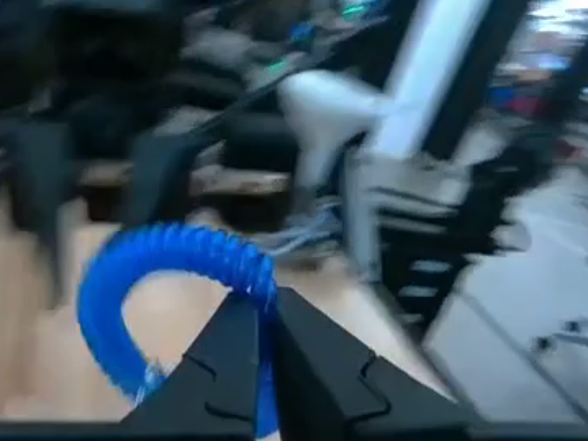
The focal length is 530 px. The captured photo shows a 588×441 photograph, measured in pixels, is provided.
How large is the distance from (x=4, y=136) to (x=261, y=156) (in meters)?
0.113

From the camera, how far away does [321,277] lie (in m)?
0.521

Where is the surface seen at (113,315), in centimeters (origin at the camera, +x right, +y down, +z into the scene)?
(-3.6, 1.9, 10.3)

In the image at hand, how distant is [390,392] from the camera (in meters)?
0.067

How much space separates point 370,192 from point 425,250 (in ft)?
0.482

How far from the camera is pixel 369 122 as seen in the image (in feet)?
1.572

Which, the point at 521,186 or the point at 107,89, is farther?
the point at 521,186

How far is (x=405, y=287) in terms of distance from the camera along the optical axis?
70.6 cm

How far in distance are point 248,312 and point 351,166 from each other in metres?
0.502

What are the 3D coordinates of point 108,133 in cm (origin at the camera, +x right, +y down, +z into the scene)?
(-8.2, -3.9, 22.6)

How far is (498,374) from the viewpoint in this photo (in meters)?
2.192

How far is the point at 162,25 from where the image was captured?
210 millimetres

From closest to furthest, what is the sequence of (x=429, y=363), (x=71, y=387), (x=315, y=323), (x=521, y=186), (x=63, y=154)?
(x=315, y=323) → (x=63, y=154) → (x=71, y=387) → (x=429, y=363) → (x=521, y=186)

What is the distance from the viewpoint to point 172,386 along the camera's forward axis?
6.5cm

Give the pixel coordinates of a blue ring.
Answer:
[162, 302]

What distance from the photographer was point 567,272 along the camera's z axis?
11.278 ft

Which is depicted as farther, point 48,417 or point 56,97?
point 48,417

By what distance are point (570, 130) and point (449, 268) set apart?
21.3cm
